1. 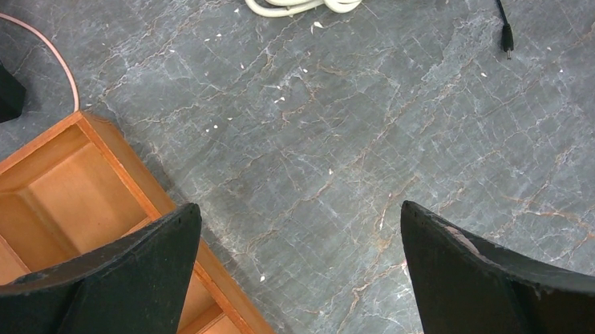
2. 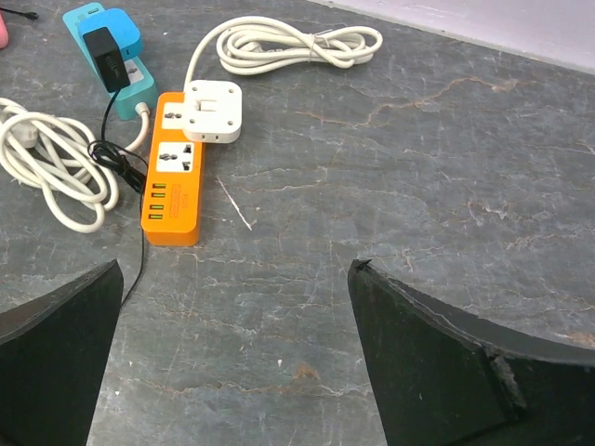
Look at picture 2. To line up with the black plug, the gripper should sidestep left.
